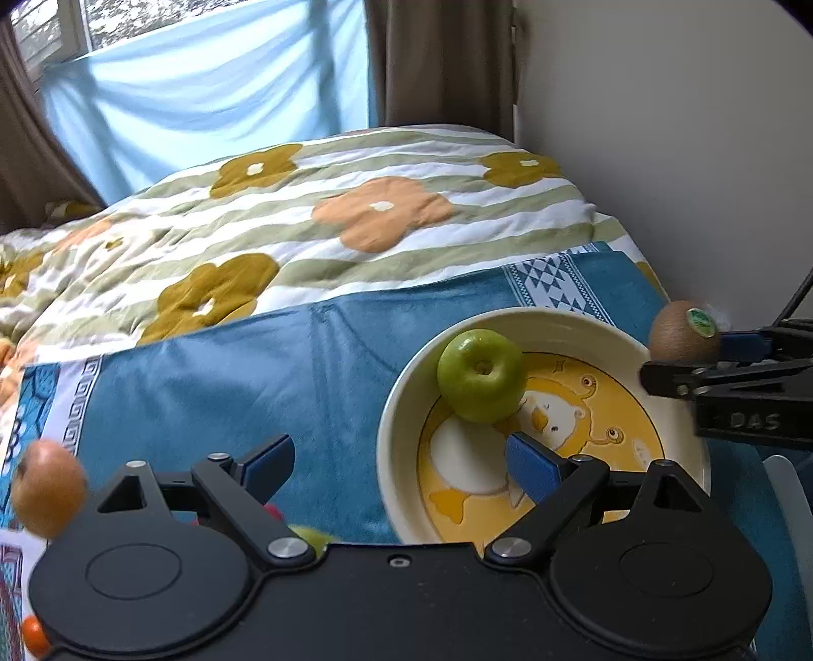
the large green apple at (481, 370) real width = 52 mm
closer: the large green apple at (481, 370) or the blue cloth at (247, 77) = the large green apple
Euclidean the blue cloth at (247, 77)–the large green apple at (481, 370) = 1462 mm
